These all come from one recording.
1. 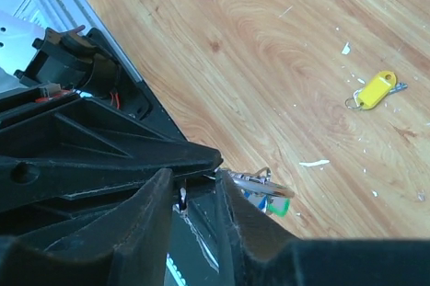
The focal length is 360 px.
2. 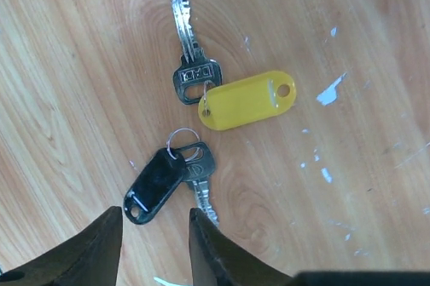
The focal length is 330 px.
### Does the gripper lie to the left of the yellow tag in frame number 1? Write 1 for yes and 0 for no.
1

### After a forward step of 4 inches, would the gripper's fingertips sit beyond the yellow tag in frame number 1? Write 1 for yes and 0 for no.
0

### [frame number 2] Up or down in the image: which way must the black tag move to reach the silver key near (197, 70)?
up

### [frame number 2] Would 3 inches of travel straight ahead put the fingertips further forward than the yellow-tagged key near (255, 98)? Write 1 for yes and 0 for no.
1

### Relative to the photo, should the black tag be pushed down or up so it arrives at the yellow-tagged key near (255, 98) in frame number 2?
up

